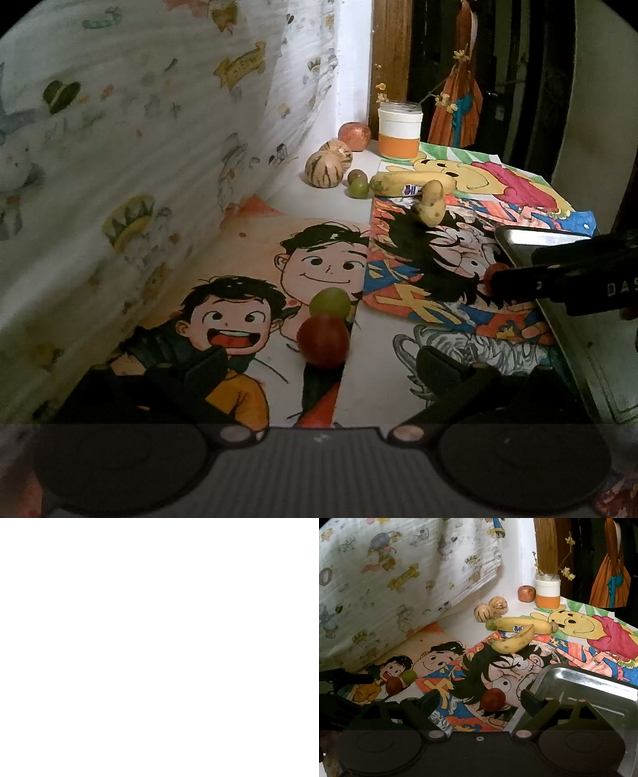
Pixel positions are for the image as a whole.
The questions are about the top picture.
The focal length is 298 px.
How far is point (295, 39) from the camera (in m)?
0.261
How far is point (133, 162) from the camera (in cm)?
11.7
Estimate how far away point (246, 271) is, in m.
0.242
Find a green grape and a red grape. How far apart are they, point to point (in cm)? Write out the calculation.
Green grape: at (330, 303), depth ≈ 19.3 cm
Red grape: at (322, 341), depth ≈ 16.2 cm
Gap in the image plane ≈ 1.9 cm
Depth gap = 19.3 - 16.2 = 3.1 cm
Distance = √(gap in the image plane² + depth gap²) = √(1.9² + 3.1²) = 3.6 cm
